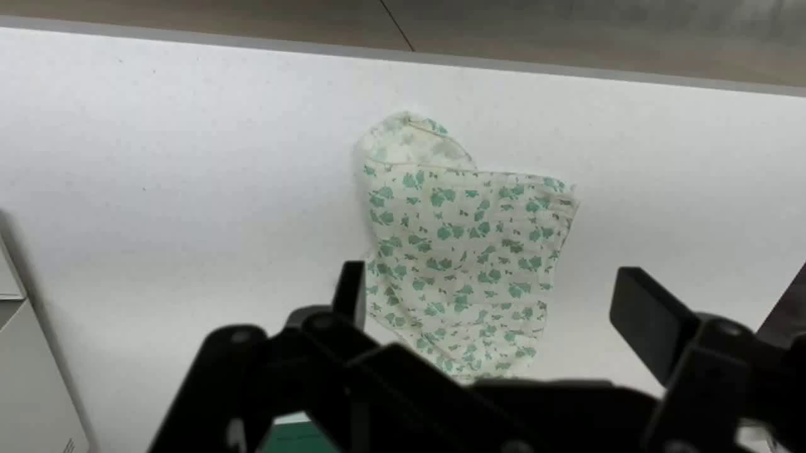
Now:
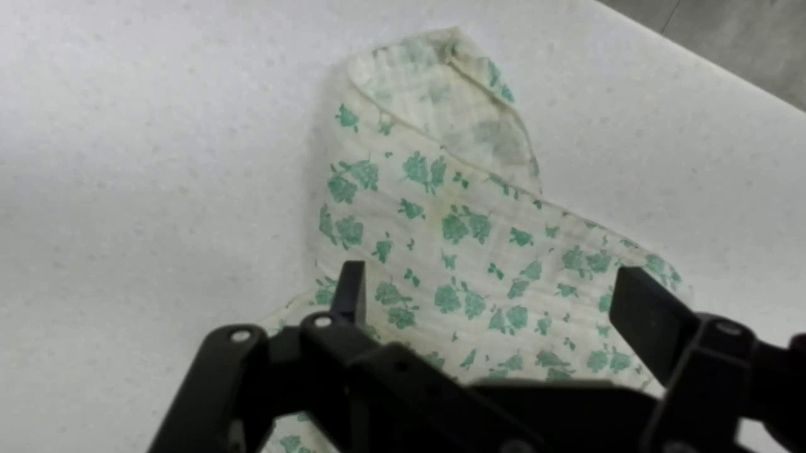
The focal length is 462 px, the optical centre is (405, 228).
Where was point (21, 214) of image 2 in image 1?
[234, 253]
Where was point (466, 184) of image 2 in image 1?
[436, 176]
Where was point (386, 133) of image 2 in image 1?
[389, 171]
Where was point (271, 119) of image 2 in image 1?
[332, 177]
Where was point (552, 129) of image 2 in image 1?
[472, 135]
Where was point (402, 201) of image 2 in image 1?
[407, 198]
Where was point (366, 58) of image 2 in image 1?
[368, 136]
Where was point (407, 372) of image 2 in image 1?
on the gripper
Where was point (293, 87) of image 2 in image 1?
[337, 160]
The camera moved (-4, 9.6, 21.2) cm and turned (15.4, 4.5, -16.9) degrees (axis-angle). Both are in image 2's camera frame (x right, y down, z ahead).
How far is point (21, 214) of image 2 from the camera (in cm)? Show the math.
Match in image 1: (234, 253)
Lens distortion: small
Corrected for the turn = (234, 253) rotated by (-15.4, -4.5, 16.9) degrees = (165, 322)
Shift in x = 165 - 21 = 144 px
Pixels from centre = 165 - 405 = -240 px
Depth = (focal length × move right - pixels from centre × move ahead) / shift = (462 × (-4) - (-240) × 21.2) / 144 = (-1848 - (-5088)) / 144 = 3240 / 144 = 22.5 cm
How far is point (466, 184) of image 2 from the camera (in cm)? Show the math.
Match in image 1: (436, 176)
Lens distortion: small
Corrected for the turn = (436, 176) rotated by (-15.4, -4.5, 16.9) degrees = (396, 305)
Shift in y = 305 - 184 = 121 px
Pixels from centre = 305 - 228 = 77 px
Depth = (focal length × move down - pixels from centre × move ahead) / shift = (462 × 9.6 - 77 × 21.2) / 121 = (4435.2 - 1632.4) / 121 = 2802.8 / 121 = 23.2 cm
